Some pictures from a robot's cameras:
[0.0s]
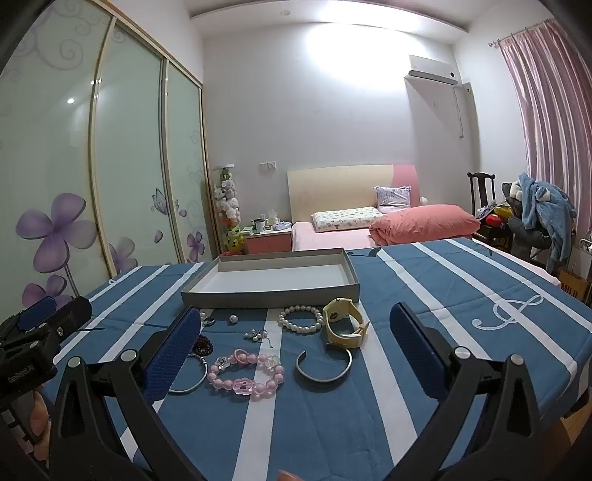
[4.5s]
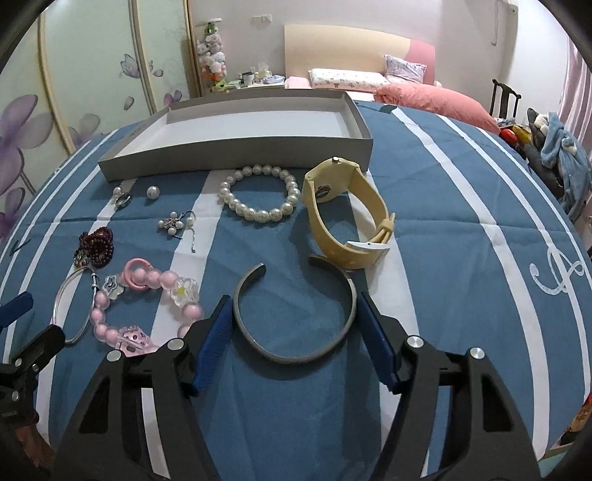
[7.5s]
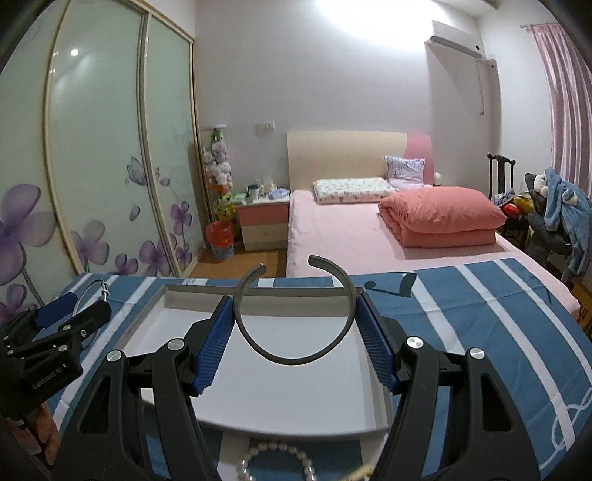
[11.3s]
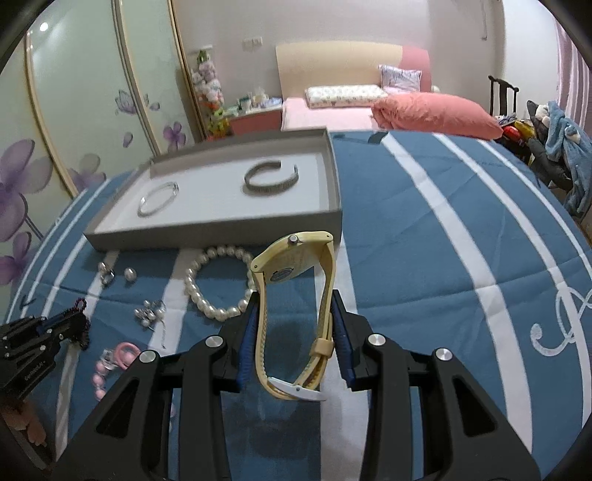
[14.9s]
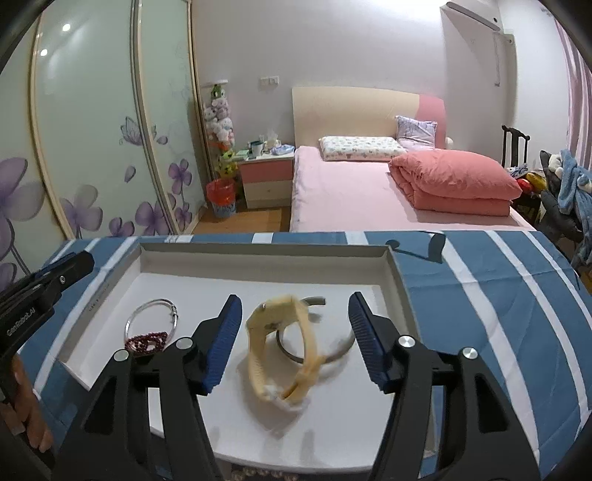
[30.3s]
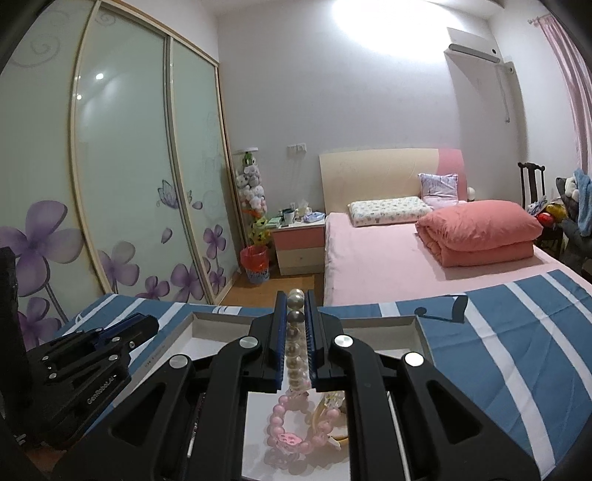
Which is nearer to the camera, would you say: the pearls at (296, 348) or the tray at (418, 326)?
pearls
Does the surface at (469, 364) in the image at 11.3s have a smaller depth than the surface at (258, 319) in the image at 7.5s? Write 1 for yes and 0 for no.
1
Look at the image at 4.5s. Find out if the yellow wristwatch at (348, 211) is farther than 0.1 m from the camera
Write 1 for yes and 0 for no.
1
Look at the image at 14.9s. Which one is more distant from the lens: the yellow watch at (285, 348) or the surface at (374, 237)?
surface at (374, 237)
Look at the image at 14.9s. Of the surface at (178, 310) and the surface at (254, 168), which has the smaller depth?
surface at (178, 310)
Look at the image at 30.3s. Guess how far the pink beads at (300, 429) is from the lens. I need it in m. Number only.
0.159
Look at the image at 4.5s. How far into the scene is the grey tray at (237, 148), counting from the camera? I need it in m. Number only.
0.190
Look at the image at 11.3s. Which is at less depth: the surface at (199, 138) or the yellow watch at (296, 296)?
yellow watch at (296, 296)
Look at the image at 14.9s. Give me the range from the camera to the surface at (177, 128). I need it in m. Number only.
1.463
